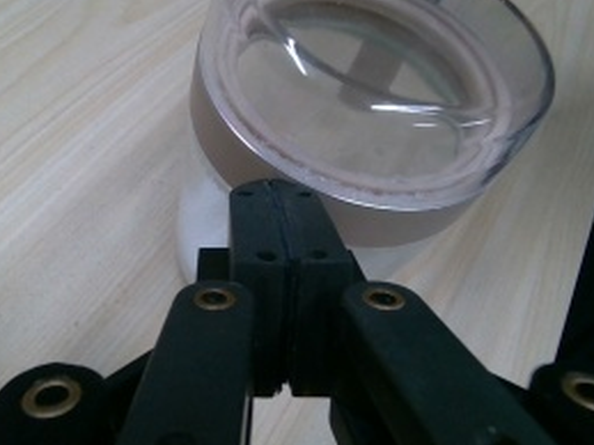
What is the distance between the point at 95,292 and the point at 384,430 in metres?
0.131

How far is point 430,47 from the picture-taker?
0.476 ft

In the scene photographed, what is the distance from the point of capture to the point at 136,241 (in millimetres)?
186

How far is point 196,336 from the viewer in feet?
0.218

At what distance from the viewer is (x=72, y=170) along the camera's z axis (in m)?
0.193

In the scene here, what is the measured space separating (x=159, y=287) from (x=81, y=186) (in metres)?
0.054

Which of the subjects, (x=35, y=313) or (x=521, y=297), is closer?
(x=35, y=313)

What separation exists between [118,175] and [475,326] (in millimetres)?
157

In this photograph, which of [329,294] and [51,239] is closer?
[329,294]

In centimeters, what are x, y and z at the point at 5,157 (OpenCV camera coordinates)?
(-11.8, -2.6, 18.8)

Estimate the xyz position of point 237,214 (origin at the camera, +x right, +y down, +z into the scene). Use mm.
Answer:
(-12, -2, 97)

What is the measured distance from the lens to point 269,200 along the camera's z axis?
0.103 m

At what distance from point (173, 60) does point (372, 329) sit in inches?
8.07

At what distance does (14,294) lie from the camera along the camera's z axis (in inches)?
6.43

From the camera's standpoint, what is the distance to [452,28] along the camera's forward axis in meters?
0.145

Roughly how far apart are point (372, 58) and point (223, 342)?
9.8 centimetres

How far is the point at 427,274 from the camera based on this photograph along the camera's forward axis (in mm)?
213

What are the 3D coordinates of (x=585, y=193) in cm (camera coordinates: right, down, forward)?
(14.1, -1.4, 26.3)

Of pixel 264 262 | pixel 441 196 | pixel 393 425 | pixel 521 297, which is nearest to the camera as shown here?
pixel 393 425

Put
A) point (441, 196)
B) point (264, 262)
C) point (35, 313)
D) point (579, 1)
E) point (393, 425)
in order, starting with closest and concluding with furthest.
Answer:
1. point (393, 425)
2. point (264, 262)
3. point (441, 196)
4. point (35, 313)
5. point (579, 1)

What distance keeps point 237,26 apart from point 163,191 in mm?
97

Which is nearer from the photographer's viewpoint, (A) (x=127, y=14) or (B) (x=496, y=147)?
(B) (x=496, y=147)

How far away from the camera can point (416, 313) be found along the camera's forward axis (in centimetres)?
7.5
